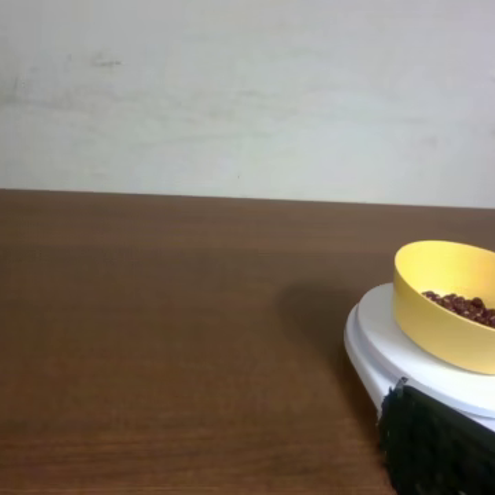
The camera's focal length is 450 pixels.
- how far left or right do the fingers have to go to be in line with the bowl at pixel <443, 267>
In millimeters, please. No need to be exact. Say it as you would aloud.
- Two hundred seventeen millimetres to the right.
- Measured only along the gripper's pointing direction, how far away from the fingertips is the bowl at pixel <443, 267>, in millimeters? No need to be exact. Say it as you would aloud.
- Two hundred fifty-five millimetres.
